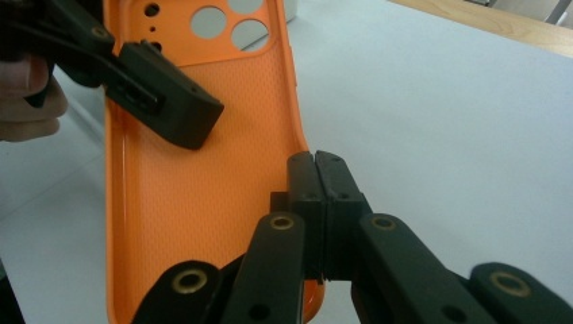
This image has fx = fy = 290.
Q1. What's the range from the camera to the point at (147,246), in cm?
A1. I'd estimate 10.9 centimeters.

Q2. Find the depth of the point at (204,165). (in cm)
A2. Depth: 10.1 centimeters.

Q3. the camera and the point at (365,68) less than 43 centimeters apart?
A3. yes

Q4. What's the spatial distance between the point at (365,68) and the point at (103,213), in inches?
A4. 11.4 inches or so.

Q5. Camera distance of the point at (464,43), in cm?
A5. I'd estimate 33.3 centimeters.

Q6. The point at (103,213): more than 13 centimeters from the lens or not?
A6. yes

